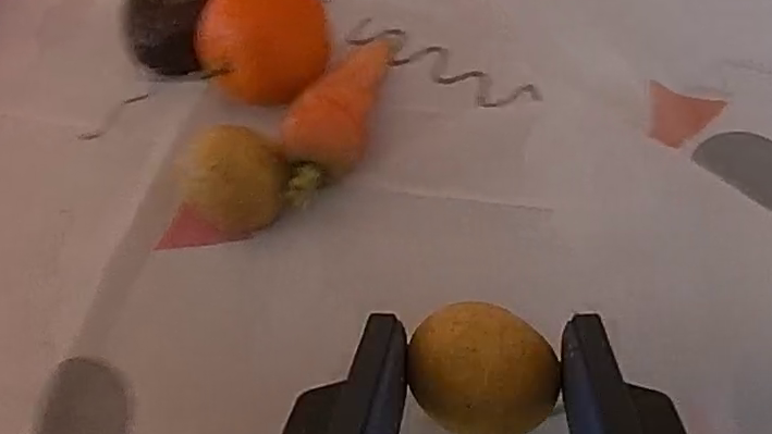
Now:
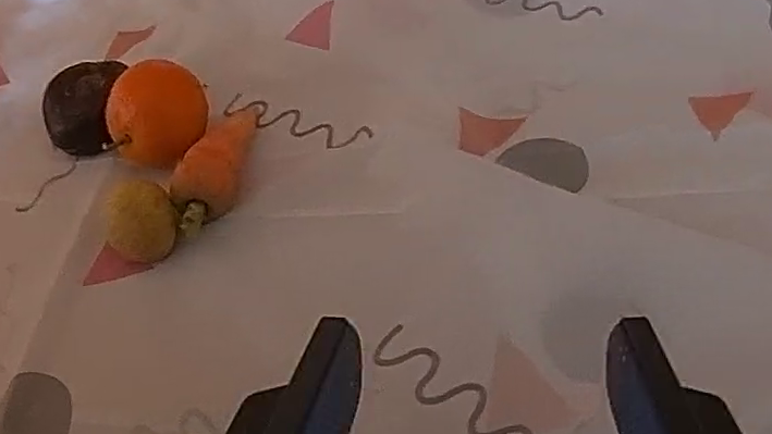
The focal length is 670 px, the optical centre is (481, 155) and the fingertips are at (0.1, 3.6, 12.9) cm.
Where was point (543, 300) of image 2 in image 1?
[731, 355]
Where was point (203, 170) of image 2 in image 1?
[321, 127]
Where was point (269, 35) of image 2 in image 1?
out of view
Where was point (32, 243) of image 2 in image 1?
[96, 184]
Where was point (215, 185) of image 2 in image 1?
[334, 145]
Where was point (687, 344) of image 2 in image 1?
out of view
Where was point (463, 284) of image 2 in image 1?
[638, 317]
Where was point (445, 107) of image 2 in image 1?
[630, 72]
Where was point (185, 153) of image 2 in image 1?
[299, 98]
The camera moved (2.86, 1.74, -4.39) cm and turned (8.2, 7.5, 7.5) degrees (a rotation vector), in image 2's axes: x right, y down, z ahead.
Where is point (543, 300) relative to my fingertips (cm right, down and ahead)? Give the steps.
Match in image 1: (731, 355)
Lens distortion: too large to triangulate
Estimated depth ≈ 17.9 cm
Right of the camera = (x − centre x) × depth ÷ focal length = (543 − 481) × 17.9 ÷ 670 = 1.7 cm
Down from the camera = (y − centre y) × depth ÷ focal length = (300 − 155) × 17.9 ÷ 670 = 3.9 cm
From the fingertips = (right, down, depth) − fingertips = (1.7, 3.9, 17.9) − (0.1, 3.6, 12.9) = (1.6, 0.3, 5.0) cm
Between the fingers? no
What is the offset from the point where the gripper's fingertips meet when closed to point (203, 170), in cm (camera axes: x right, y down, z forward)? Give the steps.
Match in image 1: (321, 127)
Lens distortion: large, but it mostly cancels out here
Without the rotation = (321, 127) rotated by (-8.2, -7.5, -7.5) degrees = (227, 252)
Shift in y = 252 − 170 = 82 px
Pixels from centre = 252 − 155 = 97 px
Depth = (focal length × move down − pixels from centre × move ahead) ÷ shift = (670 × 1.74 − 97 × (-4.39)) ÷ 82 = (1165.8 − (-425.83)) ÷ 82 = 1591.63 ÷ 82 = 19.4 cm
Right of the camera ≈ -8.6 cm
Down from the camera ≈ 0.5 cm
From the fingertips = (right, down, depth) − fingertips = (-8.6, 0.5, 19.4) − (0.1, 3.6, 12.9) = (-8.7, -3.1, 6.5) cm
Between the fingers? no
